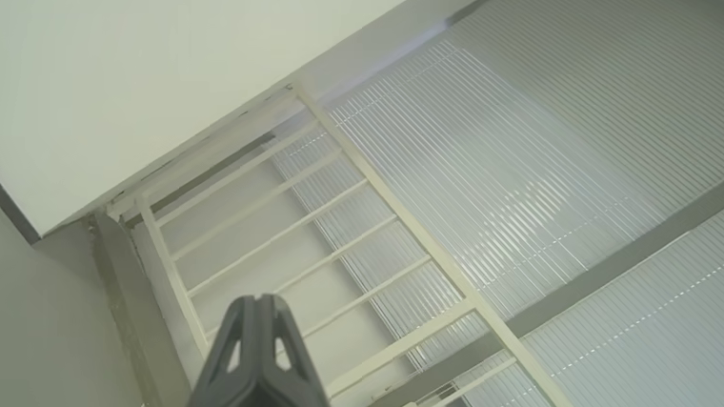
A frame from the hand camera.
- camera range to pixel (334, 297) (cm): 153
- pixel (152, 261) to pixel (116, 297) straight line (cm): 26
- pixel (201, 225)–pixel (179, 345) distance (cm): 47
- distance camera to pixel (179, 345) (cm): 157
